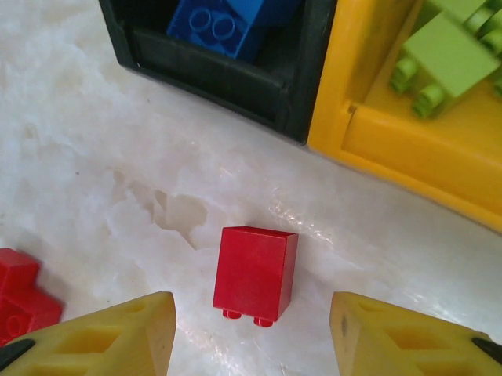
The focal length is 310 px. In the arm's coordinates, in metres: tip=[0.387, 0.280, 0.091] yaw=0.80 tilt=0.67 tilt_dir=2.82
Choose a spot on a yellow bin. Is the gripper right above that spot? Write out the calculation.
Yellow bin: pixel (445, 158)
Where the gripper would land: (286, 283)
Offset right in the image ≈ 0.063 m
Offset up in the image ≈ 0.049 m
Image right, in the arm's axes = (cos(yaw), sin(yaw)) = (cos(0.80), sin(0.80)) = (0.697, 0.717)
Image up, in the arm's axes = (-sin(yaw), cos(yaw)) = (-0.717, 0.697)
Move = offset right · image right + offset up · image up = 0.063 · (0.697, 0.717) + 0.049 · (-0.717, 0.697) = (0.009, 0.079) m
Goal = tip + move = (0.387, 0.280) + (0.009, 0.079) = (0.396, 0.359) m
Length of the move = √(0.009² + 0.079²) = 0.080 m
Lined up (within 0.02 m)? 0.080 ≥ 0.02, so no
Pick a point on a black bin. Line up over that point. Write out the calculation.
Black bin: pixel (272, 92)
Where the gripper would land: (286, 283)
Offset right in the image ≈ -0.001 m
Offset up in the image ≈ 0.083 m
Image right, in the arm's axes = (cos(yaw), sin(yaw)) = (cos(0.80), sin(0.80)) = (0.697, 0.717)
Image up, in the arm's axes = (-sin(yaw), cos(yaw)) = (-0.717, 0.697)
Move = offset right · image right + offset up · image up = -0.001 · (0.697, 0.717) + 0.083 · (-0.717, 0.697) = (-0.060, 0.057) m
Goal = tip + move = (0.387, 0.280) + (-0.060, 0.057) = (0.327, 0.337) m
Length of the move = √((-0.060)² + 0.057²) = 0.083 m
Lined up before the move (within 0.02 m)? 0.083 ≥ 0.02, so no
